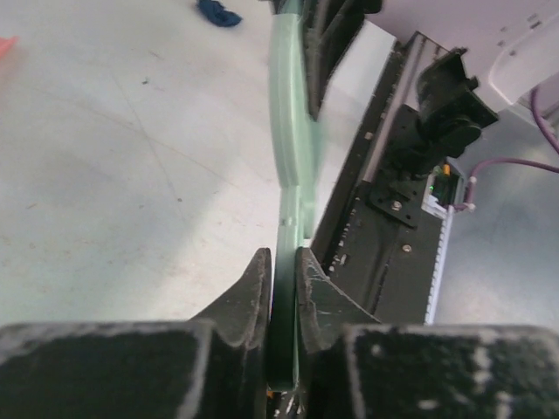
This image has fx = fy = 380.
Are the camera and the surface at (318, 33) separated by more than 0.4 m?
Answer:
No.
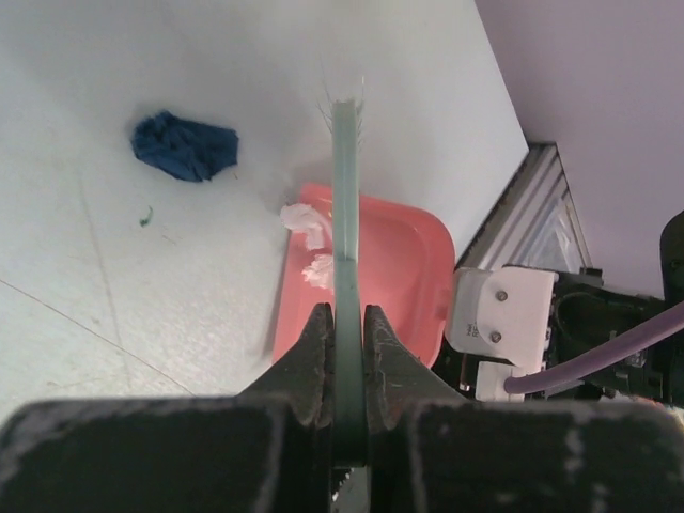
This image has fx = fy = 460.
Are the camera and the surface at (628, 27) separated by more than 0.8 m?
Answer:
No.
